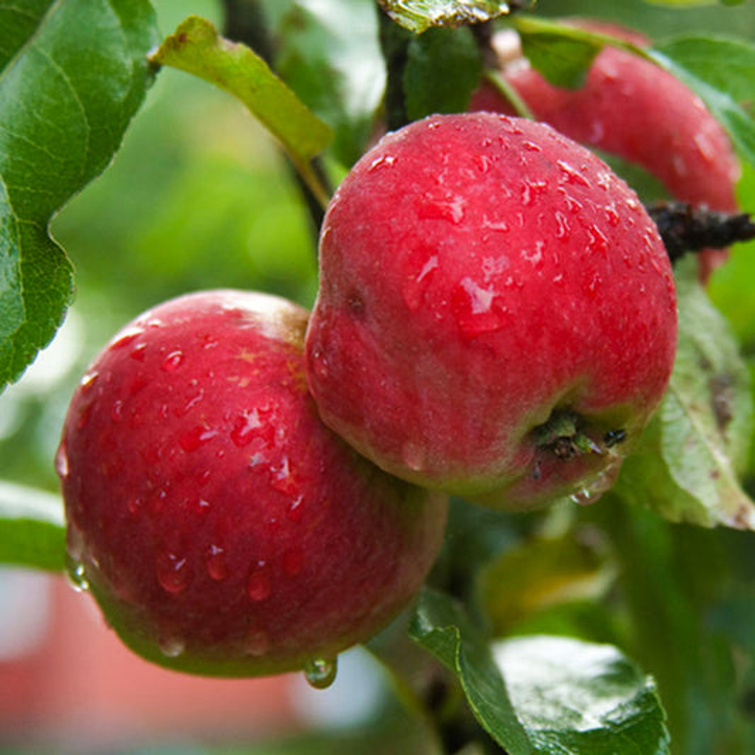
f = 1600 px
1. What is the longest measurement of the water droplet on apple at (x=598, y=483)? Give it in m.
0.01 meters.
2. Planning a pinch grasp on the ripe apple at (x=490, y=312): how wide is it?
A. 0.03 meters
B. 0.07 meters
B.
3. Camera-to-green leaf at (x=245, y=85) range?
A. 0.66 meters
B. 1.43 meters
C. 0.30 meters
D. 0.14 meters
C.
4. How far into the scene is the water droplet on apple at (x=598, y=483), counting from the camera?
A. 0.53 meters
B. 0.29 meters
B.
